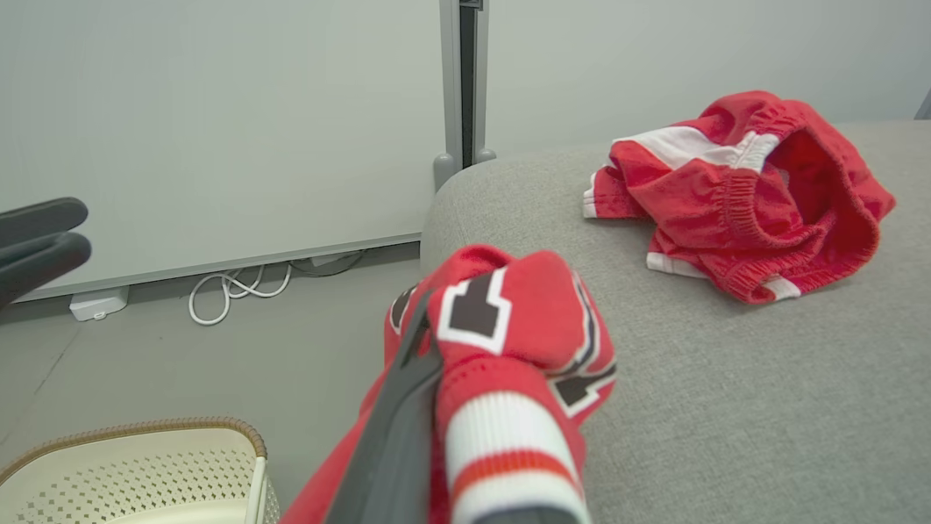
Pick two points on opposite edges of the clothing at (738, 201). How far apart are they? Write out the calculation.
Actual span ≈ 11.0 cm
Endpoints: (711, 280), (774, 97)
Span in the image = √((774 − 711)² + (280 − 97)²) = 194 px
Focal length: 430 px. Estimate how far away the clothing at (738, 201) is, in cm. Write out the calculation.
Depth = focal length × actual span ÷ span in the image = 430 × 11.0 ÷ 194 = 24.4 cm
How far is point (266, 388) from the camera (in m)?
0.68
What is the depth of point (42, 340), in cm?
78.1
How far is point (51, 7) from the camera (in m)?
0.54
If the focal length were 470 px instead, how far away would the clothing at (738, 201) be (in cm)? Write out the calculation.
Depth = focal length × actual span ÷ span in the image = 470 × 11.0 ÷ 194 = 26.6 cm
